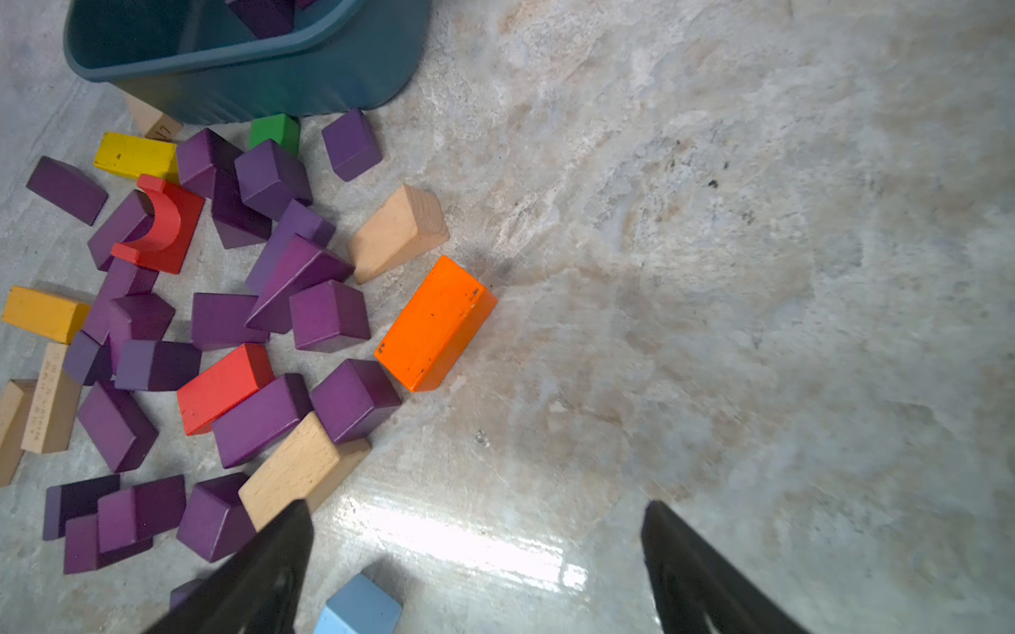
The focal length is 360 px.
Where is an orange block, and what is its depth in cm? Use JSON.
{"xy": [436, 324], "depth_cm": 19.5}
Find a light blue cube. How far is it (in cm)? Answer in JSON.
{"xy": [360, 609], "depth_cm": 19.3}
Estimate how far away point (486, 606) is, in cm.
19.5
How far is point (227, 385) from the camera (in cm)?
24.0
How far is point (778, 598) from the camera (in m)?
0.165
